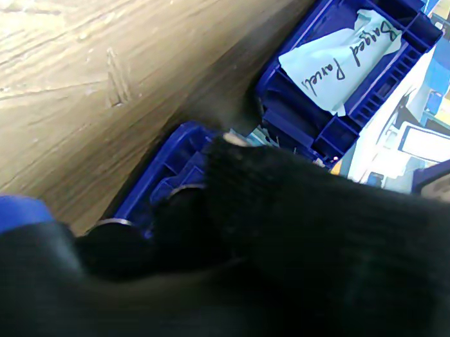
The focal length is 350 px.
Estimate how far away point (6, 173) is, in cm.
18.9
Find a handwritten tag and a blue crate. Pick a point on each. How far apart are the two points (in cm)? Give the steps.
Handwritten tag: pixel (329, 65), depth ~ 41.2 cm
Blue crate: pixel (311, 132), depth ~ 41.3 cm
Difference across the image ~ 8.2 cm
Depth difference = 41.3 - 41.2 = 0.1 cm
Straight-line distance = sqrt(difference across the image**2 + depth difference**2) = sqrt(8.2**2 + 0.1**2) = 8.2 cm
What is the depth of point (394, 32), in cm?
40.6
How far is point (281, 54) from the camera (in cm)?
40.4
